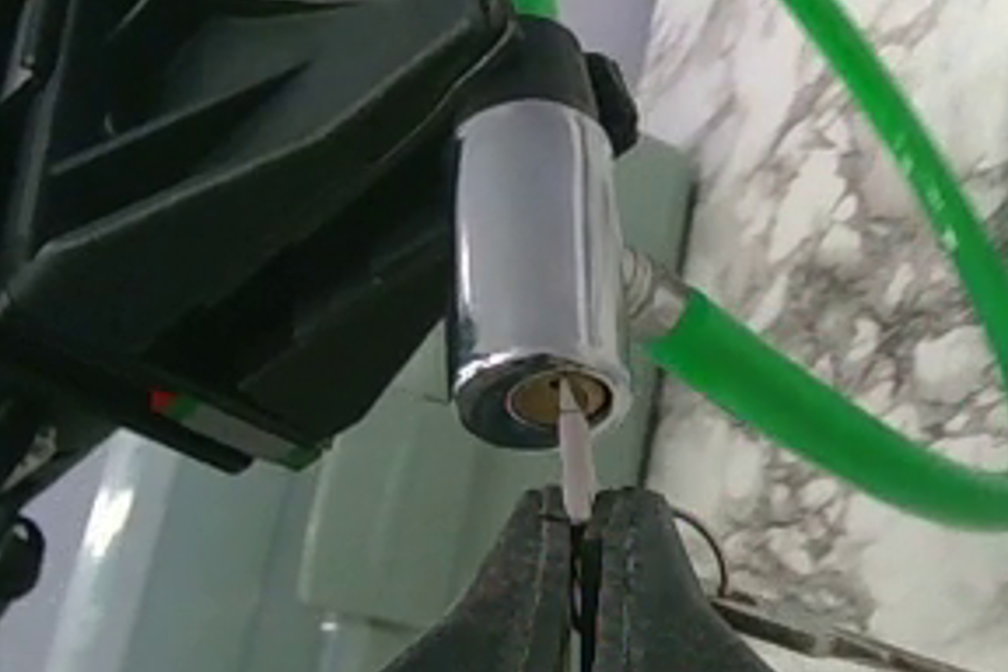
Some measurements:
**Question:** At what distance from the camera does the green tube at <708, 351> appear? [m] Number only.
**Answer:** 0.205

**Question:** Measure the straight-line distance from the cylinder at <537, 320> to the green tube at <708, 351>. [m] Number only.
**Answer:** 0.052

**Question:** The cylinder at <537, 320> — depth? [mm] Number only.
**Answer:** 157

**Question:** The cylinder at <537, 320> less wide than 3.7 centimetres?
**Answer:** Yep

